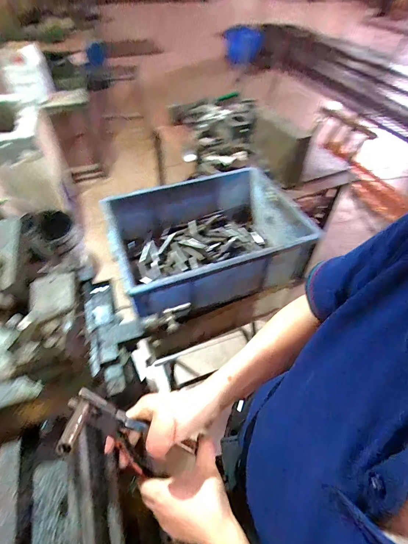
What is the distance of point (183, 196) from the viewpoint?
902 mm

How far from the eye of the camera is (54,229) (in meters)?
1.671

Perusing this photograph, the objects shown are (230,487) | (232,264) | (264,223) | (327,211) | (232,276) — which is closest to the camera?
(230,487)

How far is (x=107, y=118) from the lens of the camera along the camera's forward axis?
2531 millimetres

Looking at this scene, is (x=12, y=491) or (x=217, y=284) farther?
(x=217, y=284)

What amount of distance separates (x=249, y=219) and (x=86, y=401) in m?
0.741

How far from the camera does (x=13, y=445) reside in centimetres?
43.7

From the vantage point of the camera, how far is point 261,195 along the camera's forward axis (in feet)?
2.850

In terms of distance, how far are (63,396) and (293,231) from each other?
657 millimetres

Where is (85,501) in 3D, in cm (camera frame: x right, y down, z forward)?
(-16.2, 31.4, 39.4)

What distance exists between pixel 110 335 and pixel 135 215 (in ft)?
1.504

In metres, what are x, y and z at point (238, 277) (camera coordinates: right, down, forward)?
(0.085, 0.014, 0.716)

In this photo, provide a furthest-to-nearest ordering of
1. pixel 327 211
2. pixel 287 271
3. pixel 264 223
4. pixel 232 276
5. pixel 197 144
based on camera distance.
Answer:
pixel 327 211 > pixel 197 144 > pixel 264 223 > pixel 287 271 > pixel 232 276

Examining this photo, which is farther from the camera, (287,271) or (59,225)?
(59,225)

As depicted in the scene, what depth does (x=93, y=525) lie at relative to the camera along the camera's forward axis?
15.18 inches

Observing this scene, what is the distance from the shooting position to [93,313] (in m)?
0.551

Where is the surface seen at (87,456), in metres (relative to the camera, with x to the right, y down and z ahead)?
(-0.170, 0.269, 0.420)

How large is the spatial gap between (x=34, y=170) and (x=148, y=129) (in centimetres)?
134.3

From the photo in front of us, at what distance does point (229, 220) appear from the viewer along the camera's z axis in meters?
0.949

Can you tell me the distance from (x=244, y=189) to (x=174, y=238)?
26.5 cm

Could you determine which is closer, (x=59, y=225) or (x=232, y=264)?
(x=232, y=264)

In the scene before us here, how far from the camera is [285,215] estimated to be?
2.717 ft

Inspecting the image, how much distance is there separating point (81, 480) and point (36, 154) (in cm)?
162.9
